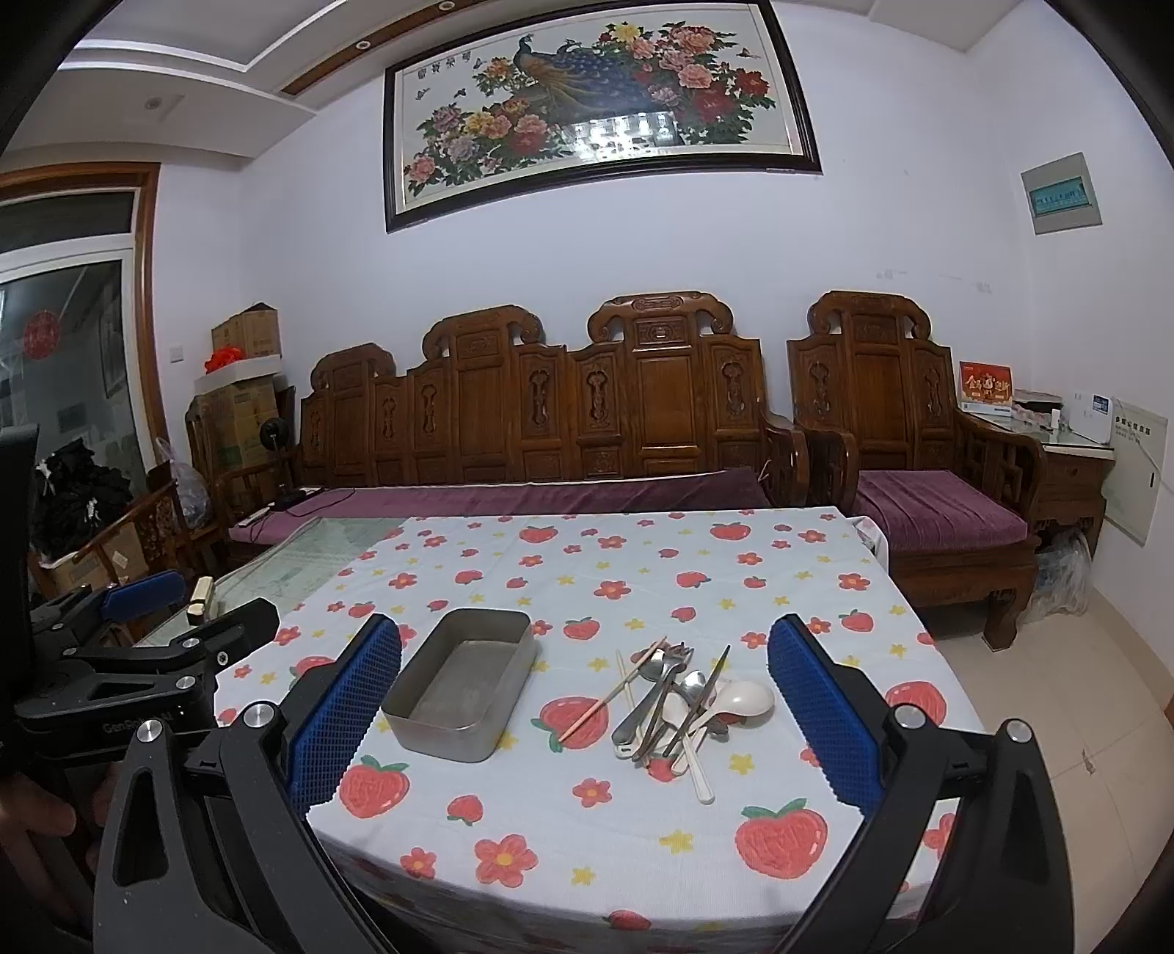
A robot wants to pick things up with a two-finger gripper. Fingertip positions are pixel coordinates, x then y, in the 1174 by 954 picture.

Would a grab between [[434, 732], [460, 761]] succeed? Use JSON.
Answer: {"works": false, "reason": "off_balance"}

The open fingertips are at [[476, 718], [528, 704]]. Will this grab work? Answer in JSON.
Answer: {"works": true}

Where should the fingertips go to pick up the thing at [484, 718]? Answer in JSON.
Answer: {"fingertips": [[485, 699], [525, 713]]}

